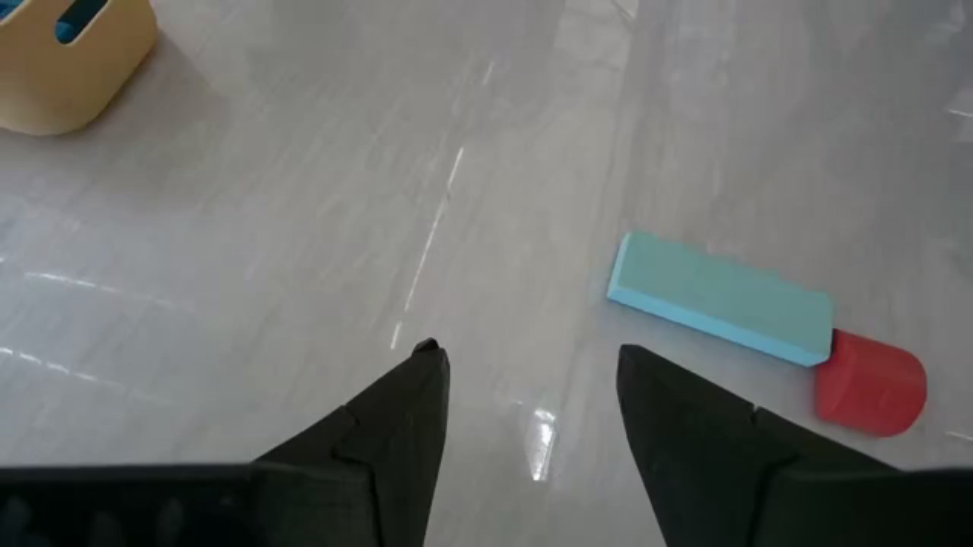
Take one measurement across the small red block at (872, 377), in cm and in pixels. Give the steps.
Actual size ≈ 3.6 cm
Opposite edges: (856, 429), (883, 343)
Apparent size = √((883 - 856)² + (429 - 343)²) = 90 px
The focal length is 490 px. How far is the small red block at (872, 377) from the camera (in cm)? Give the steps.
Depth = focal length · actual size / apparent size = 490 · 3.6 / 90 = 19.6 cm
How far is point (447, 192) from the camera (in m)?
0.227
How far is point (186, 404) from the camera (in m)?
0.185
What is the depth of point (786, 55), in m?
0.278
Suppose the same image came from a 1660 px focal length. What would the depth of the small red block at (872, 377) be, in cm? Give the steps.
Depth = focal length · actual size / apparent size = 1660 · 3.6 / 90 = 66.4 cm
